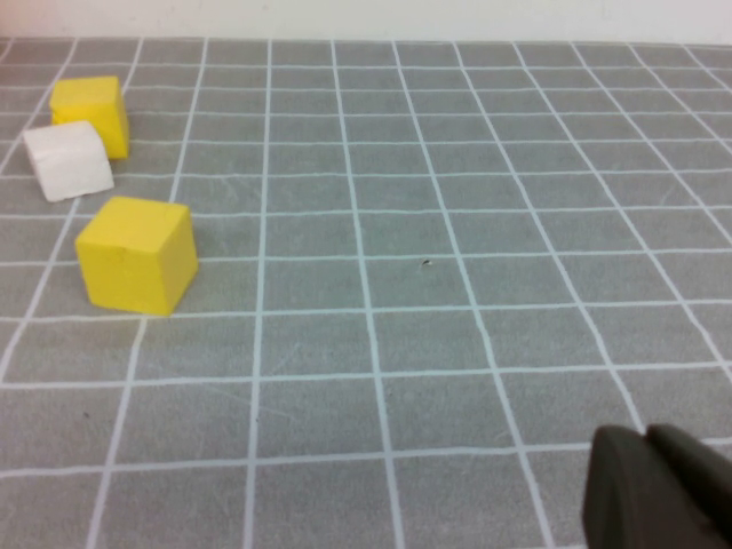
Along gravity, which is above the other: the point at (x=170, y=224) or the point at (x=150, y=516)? point at (x=170, y=224)
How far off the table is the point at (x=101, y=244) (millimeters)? 34
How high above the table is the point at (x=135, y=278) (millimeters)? 20
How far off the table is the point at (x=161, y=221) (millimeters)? 35
